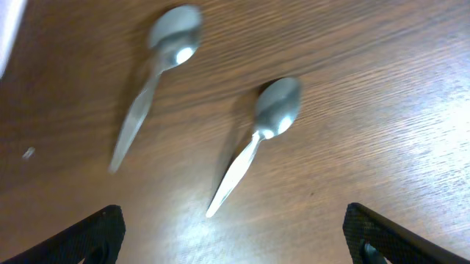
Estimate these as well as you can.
Is the small pale fleck at 30,151 less than 0.3 m from the gripper's fingertips? Reply YES or NO.
YES

how to center the jaws on the metal spoon at 277,105? left or right, up or down, how much
Report lengths in m.
right 0.029 m / up 0.018 m

Can you tell how far the metal spoon at 277,105 is from the camera (m)?
0.160 m

